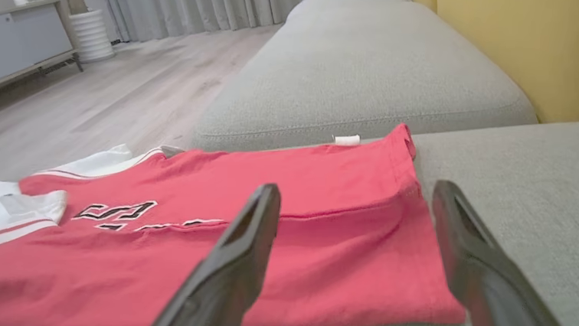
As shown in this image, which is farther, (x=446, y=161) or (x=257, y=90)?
(x=257, y=90)

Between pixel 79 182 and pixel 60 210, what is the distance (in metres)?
0.063

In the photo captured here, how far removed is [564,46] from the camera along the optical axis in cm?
46.9

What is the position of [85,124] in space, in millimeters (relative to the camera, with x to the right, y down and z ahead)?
(-911, -175, 1855)

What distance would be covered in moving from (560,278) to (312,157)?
23.1 centimetres

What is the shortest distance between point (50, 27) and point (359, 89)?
2771 millimetres

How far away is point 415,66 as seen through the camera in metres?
0.627

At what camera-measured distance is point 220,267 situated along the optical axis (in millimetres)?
81

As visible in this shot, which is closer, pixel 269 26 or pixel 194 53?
pixel 194 53

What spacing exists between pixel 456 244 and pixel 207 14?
391.7 cm

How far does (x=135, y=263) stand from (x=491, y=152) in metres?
0.303

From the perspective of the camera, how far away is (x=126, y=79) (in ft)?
8.245

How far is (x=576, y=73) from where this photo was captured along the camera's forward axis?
1.495 feet

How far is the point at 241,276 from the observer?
8.2 cm

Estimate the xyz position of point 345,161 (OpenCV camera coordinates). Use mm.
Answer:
(52, -2, 342)

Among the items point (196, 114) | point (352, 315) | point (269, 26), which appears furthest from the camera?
point (269, 26)

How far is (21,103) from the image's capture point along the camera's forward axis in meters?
2.398

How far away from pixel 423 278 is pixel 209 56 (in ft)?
8.965

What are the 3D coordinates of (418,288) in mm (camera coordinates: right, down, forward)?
(70, 69, 198)

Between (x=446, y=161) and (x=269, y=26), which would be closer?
(x=446, y=161)

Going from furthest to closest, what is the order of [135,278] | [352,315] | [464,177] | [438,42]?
1. [438,42]
2. [464,177]
3. [135,278]
4. [352,315]

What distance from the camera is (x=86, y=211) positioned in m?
0.345

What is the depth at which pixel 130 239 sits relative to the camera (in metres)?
0.281
